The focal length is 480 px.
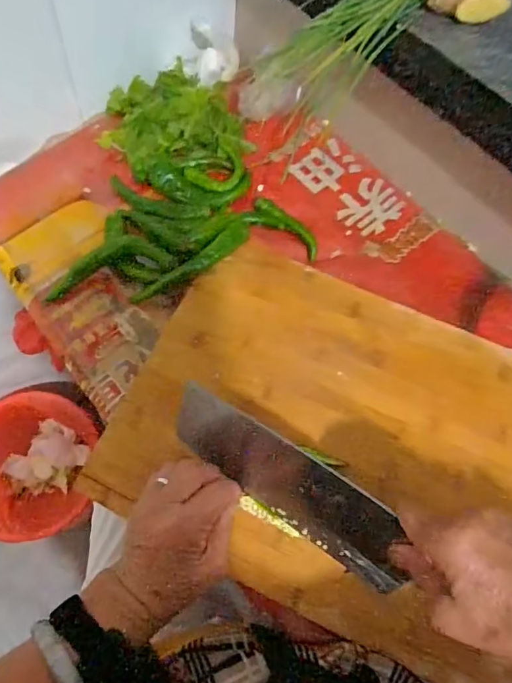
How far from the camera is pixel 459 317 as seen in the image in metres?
0.51

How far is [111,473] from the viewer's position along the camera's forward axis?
1.271ft

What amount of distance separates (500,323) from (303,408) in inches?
8.77

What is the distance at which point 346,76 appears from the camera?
479 mm

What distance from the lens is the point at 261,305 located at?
46.9 centimetres

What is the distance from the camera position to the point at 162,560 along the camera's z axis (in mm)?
317

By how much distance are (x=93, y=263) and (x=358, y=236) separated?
0.28 meters

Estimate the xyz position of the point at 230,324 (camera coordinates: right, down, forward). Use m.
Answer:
(-0.026, -0.014, 0.459)

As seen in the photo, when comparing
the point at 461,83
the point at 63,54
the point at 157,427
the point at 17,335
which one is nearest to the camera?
the point at 157,427

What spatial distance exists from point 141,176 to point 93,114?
0.11 meters

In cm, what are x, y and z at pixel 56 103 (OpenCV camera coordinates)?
(-22.9, -26.6, 55.2)

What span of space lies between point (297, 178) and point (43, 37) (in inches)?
11.73

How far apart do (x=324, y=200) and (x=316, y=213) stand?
2.2 centimetres

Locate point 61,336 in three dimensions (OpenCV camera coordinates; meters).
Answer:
(-0.196, -0.004, 0.461)

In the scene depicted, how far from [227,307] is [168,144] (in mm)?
208

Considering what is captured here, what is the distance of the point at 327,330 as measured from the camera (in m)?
0.46

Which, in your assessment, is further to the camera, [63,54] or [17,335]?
[17,335]

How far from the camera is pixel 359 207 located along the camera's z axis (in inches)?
22.11

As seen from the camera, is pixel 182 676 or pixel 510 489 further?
pixel 510 489

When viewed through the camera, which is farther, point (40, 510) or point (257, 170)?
point (40, 510)

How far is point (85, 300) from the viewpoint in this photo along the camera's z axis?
1.573 ft

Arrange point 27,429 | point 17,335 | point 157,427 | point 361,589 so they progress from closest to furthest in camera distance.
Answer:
point 361,589, point 157,427, point 17,335, point 27,429

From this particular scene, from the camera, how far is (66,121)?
0.57 meters
